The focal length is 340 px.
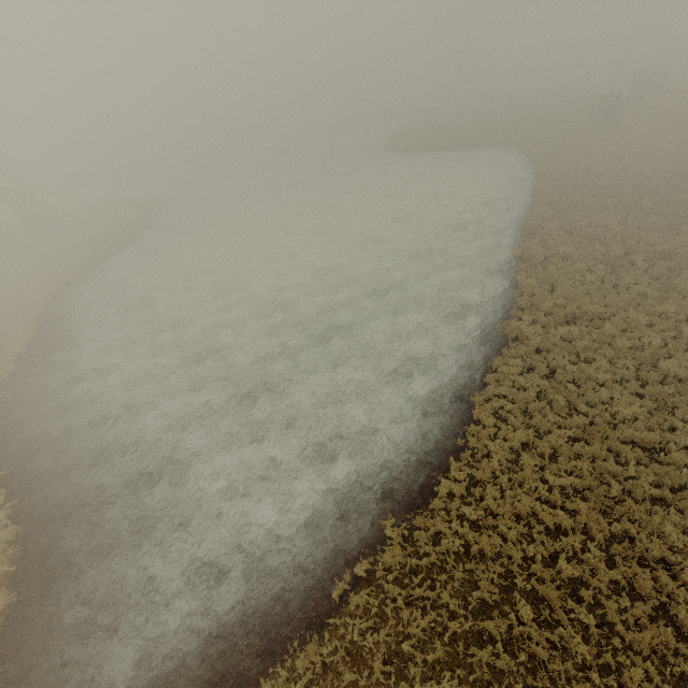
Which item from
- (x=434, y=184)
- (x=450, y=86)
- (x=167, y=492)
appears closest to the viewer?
(x=167, y=492)

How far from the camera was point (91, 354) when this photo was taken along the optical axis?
21.4 meters

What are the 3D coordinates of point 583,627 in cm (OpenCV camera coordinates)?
(571, 677, 822)

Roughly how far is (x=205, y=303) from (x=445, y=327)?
1645 centimetres

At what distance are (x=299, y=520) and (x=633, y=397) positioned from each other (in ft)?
41.2

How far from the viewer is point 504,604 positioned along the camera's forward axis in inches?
342

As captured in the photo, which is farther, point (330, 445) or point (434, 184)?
point (434, 184)

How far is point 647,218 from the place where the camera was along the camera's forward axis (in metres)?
21.5

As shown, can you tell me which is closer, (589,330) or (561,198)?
(589,330)

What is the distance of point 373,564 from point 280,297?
17213 millimetres

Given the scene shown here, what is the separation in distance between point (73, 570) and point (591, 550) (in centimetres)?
1586

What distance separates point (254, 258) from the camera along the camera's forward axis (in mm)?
29141

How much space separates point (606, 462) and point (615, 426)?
81.4 inches

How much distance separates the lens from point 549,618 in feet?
27.3

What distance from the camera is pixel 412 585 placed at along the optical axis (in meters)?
9.41

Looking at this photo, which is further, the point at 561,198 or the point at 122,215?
the point at 122,215

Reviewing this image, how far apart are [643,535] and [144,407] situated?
19552 mm

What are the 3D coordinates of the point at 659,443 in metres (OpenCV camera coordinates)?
(10.31, 3.25, 11.24)

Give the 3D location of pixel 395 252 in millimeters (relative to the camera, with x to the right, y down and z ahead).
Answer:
(3797, -6834, 25578)

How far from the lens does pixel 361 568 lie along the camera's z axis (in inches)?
381

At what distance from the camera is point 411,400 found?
14539mm

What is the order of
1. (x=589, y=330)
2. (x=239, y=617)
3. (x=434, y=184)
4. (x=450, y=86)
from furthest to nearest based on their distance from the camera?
1. (x=450, y=86)
2. (x=434, y=184)
3. (x=589, y=330)
4. (x=239, y=617)
